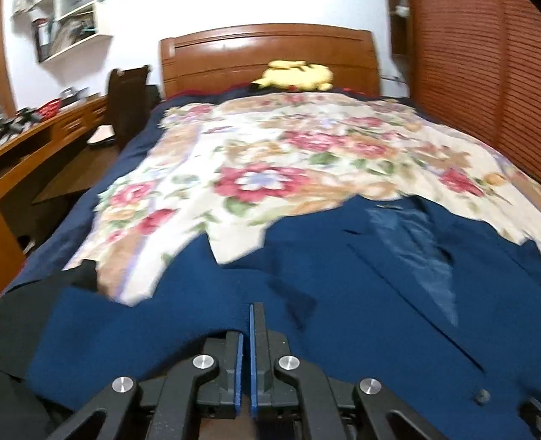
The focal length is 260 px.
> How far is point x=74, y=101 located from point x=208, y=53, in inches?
Close to 39.5 inches.
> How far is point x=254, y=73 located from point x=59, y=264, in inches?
Close to 56.9 inches.
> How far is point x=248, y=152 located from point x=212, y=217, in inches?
Close to 12.3 inches.
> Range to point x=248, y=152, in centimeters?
Its depth is about 68.3 centimeters.
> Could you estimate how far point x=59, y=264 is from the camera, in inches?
13.7 inches.
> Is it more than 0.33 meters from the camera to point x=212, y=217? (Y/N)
Y.
